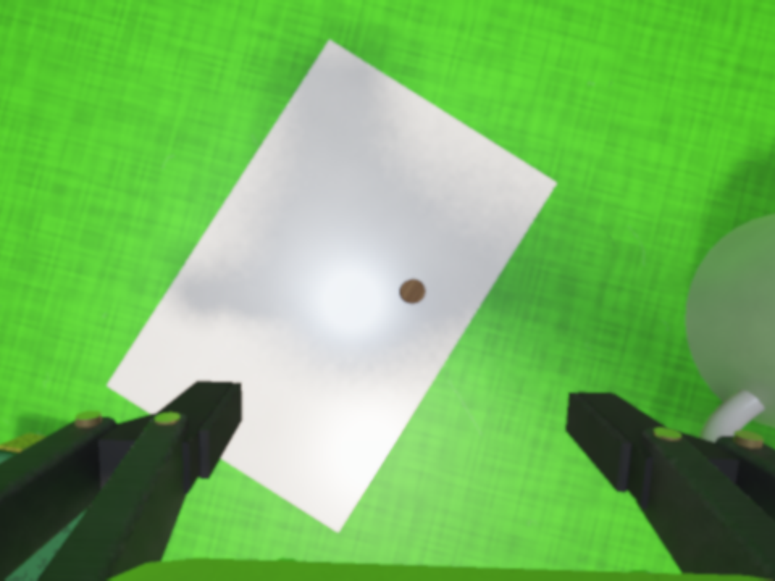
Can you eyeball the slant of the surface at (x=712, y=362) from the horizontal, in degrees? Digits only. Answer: 90
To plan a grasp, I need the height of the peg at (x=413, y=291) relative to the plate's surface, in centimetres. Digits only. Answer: 0.9
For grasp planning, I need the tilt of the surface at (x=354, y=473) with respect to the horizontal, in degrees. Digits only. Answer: 0
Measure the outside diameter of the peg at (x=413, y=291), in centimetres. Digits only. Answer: 0.9
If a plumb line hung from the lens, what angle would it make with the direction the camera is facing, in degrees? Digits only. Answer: 4
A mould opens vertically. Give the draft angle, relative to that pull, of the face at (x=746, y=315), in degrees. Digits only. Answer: 0
